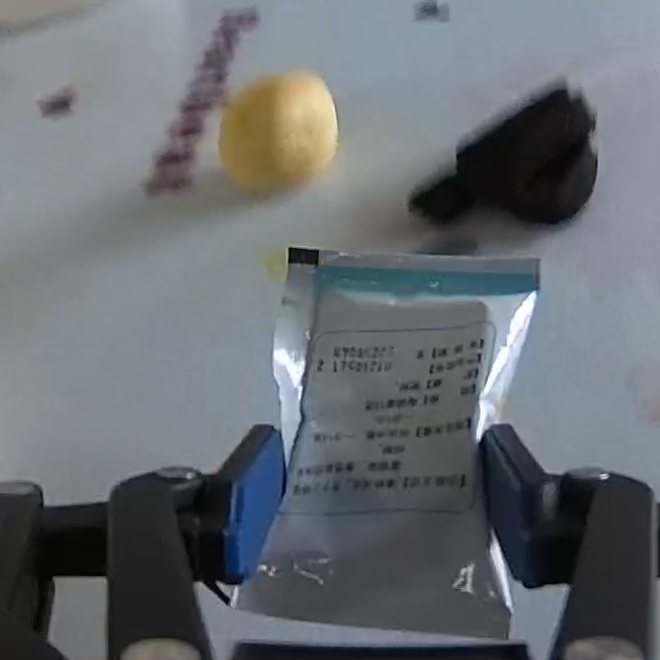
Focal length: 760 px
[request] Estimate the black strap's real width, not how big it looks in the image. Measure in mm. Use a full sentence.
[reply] From the image, the width of the black strap is estimated at 47 mm.
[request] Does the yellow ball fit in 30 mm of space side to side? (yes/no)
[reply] no
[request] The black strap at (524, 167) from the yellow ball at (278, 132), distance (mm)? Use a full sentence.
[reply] From the black strap to the yellow ball it is 106 mm.
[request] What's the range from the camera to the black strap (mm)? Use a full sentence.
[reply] From the look of it, the black strap is 304 mm from the camera.
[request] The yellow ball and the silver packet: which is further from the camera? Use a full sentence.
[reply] Of the yellow ball and the silver packet, the camera is farther from the yellow ball.
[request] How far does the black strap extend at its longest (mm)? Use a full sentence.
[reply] The physical length of the black strap comes to roughly 77 mm.
